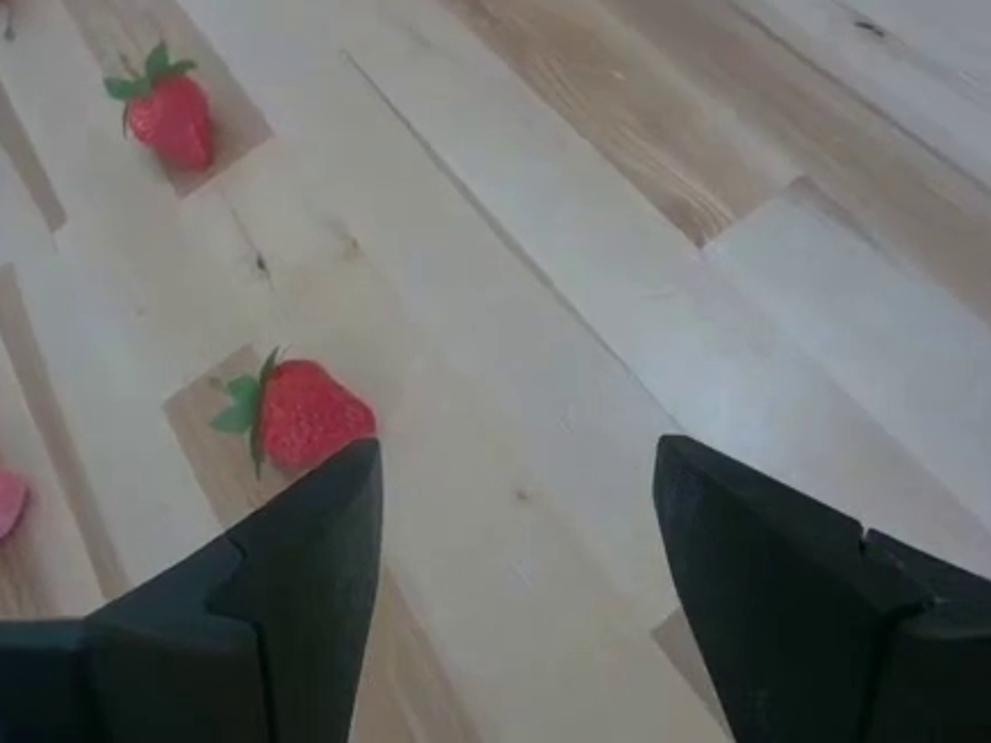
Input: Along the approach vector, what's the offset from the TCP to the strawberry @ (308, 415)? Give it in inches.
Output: 4 inches
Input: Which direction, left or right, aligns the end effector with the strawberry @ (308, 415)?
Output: Left
